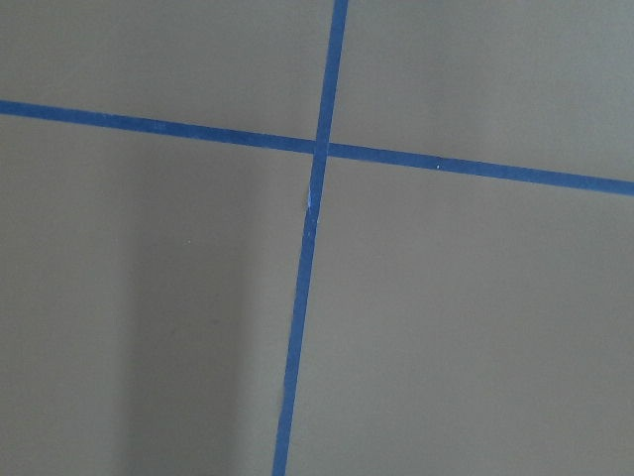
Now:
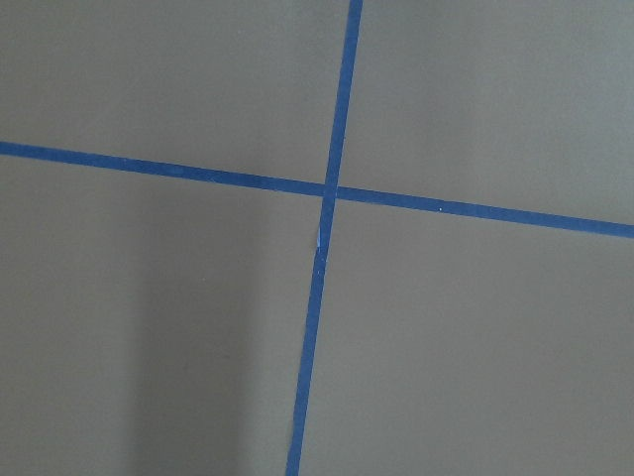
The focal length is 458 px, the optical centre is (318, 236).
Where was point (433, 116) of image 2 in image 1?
[432, 66]
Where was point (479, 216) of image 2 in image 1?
[480, 174]
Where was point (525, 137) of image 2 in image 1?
[530, 89]
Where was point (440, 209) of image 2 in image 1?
[438, 167]
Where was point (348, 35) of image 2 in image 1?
out of view
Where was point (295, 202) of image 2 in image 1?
[284, 160]
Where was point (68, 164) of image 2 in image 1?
[45, 120]
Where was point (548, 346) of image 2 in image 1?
[549, 311]
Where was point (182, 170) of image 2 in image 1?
[165, 126]
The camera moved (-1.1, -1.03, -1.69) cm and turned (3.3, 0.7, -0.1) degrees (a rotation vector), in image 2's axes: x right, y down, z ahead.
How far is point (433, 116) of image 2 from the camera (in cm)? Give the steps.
In image 1: (432, 66)
Lens distortion: small
With the camera's turn undone = (432, 66) rotated by (-3.3, -0.7, 0.1) degrees = (424, 96)
Shift in y = 96 − 116 = -20 px
Pixels from centre = 96 − 236 = -140 px
Depth = (focal length × move down − pixels from centre × move ahead) ÷ shift = (458 × (-1.03) − (-140) × (-1.69)) ÷ (-20) = (-471.74 − 236.6) ÷ (-20) = -708.34 ÷ (-20) = 35.4 cm
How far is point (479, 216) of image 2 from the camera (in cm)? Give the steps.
In image 1: (480, 174)
Lens distortion: small
With the camera's turn undone = (480, 174) rotated by (-3.3, -0.7, 0.1) degrees = (473, 201)
Shift in y = 201 − 216 = -15 px
Pixels from centre = 201 − 236 = -35 px
Depth = (focal length × move down − pixels from centre × move ahead) ÷ shift = (458 × (-1.03) − (-35) × (-1.69)) ÷ (-15) = (-471.74 − 59.15) ÷ (-15) = -530.89 ÷ (-15) = 35.4 cm
